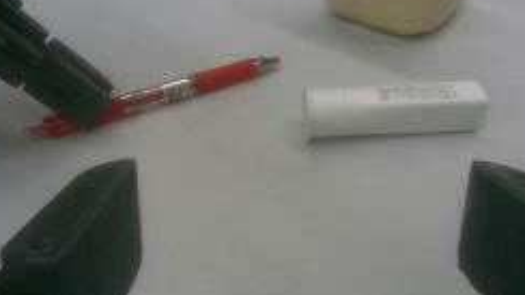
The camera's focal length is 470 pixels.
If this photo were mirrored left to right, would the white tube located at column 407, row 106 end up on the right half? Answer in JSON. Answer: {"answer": "no"}
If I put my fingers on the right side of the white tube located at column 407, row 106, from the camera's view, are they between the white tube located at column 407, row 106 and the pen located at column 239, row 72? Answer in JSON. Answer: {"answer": "no"}
